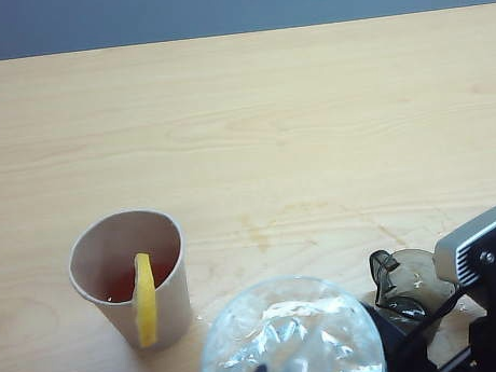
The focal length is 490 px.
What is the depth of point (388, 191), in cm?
49.5
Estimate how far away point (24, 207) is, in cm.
46.8
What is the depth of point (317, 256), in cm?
44.0
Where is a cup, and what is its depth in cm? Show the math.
Pixel: (100, 265)
Endpoints: (120, 212), (137, 347)
Size in the image = √((137 − 120)² + (347 − 212)²) = 136 px
Real size ≈ 10.4 cm
Depth = focal length × real size / size in the image = 490 × 10.4 / 136 = 37.5 cm
